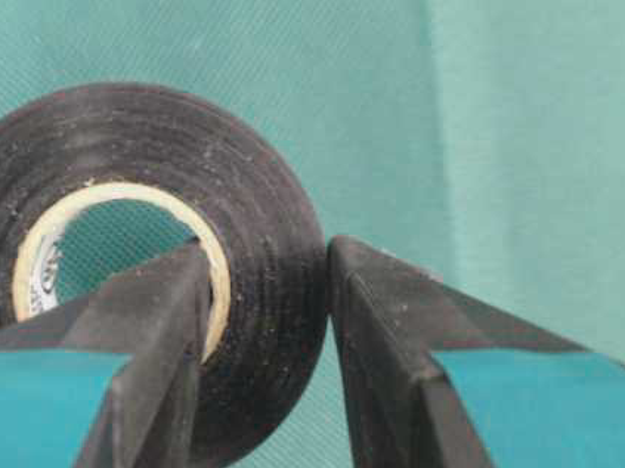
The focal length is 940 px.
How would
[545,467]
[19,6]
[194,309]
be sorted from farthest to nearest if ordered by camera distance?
[19,6]
[194,309]
[545,467]

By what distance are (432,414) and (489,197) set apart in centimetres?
12.2

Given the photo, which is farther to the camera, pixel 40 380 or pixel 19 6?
pixel 19 6

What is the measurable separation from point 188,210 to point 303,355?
3.1 cm

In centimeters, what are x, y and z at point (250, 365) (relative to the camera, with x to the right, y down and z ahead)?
(-1.0, 2.2, 15.6)

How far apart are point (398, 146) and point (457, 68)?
0.84 inches

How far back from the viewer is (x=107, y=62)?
203mm

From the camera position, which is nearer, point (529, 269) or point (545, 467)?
point (545, 467)

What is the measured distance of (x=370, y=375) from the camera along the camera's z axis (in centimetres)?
12.5

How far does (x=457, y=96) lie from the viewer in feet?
0.685

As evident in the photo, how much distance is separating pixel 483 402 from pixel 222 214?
72mm

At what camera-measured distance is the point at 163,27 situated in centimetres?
20.4

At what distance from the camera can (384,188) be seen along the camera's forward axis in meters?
0.209

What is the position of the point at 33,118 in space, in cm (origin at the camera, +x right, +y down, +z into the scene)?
(-4.6, -1.9, 15.1)

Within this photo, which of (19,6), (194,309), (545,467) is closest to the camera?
(545,467)

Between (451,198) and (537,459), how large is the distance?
0.128 metres

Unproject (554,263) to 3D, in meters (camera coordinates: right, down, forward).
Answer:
(0.053, 0.007, 0.212)

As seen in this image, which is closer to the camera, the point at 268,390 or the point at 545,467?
the point at 545,467

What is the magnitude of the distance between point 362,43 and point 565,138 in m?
0.049

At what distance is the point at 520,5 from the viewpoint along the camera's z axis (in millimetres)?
209

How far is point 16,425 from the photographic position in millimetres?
89

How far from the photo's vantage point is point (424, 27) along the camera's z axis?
20.8cm

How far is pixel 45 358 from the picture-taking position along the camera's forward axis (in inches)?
4.02
